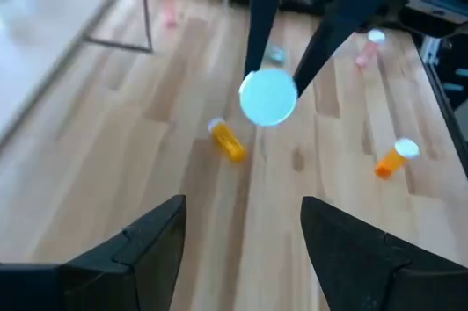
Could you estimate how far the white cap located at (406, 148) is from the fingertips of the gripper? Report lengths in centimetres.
Around 33.6 cm
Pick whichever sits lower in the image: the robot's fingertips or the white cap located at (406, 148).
The robot's fingertips
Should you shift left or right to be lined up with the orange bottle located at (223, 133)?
Left
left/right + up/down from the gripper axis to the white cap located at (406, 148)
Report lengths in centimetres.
Right: 22.1 cm and down: 5.2 cm
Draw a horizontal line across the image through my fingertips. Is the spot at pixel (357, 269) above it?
No
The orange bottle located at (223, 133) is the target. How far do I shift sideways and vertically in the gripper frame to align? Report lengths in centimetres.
Left: 1.2 cm and down: 4.5 cm
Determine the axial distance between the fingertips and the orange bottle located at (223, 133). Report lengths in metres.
Around 0.294 m
